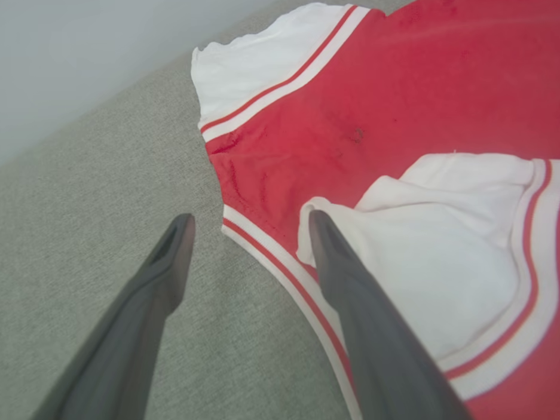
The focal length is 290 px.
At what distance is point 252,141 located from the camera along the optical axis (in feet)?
0.654

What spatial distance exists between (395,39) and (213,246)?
20.1 centimetres

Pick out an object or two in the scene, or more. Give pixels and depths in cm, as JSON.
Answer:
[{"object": "grey fabric-covered bench", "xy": [34, 262], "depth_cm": 20.1}]

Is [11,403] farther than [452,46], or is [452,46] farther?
[452,46]

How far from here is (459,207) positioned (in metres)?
0.148

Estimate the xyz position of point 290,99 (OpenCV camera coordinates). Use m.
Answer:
(0.007, -0.080, 0.207)

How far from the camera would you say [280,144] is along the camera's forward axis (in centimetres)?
19.5

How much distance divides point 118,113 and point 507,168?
308 mm

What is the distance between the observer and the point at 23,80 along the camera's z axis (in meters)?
0.360

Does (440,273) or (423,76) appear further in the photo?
(423,76)

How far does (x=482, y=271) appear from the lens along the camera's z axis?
13.4 cm

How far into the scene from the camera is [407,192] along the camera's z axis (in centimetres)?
15.6

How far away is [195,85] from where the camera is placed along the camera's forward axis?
0.258m

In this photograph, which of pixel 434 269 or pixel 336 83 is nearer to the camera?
pixel 434 269

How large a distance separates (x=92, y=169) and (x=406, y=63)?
0.260 metres

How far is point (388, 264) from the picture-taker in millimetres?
142

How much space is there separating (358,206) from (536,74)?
156 mm

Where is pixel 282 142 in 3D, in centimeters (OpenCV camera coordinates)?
(0.2, -4.6, 19.5)
